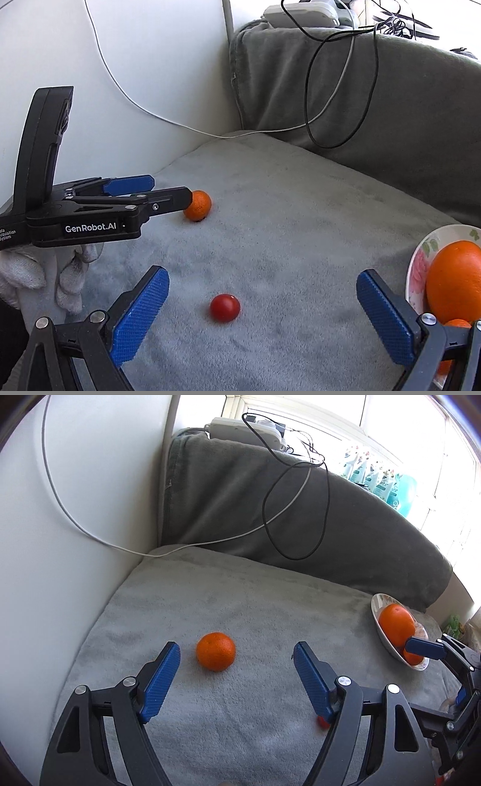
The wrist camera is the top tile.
Query: Along the viewing direction, how far away is the floral ceramic plate at (441, 238)?
Options: 42.8 centimeters | 71.0 centimeters | 15.5 centimeters | 25.8 centimeters
Result: 15.5 centimeters
Query: Along the viewing direction, how far away is pixel (215, 319)?
Options: 17.4 centimeters | 29.7 centimeters
Result: 17.4 centimeters
Query: Along the viewing direction, how far away is the small red cherry tomato at (225, 307)?
Options: 11.9 centimeters | 16.8 centimeters
Result: 16.8 centimeters
Query: Along the viewing direction, how far away is pixel (99, 94)?
Options: 25.7 centimeters | 56.0 centimeters | 122.1 centimeters
Result: 25.7 centimeters
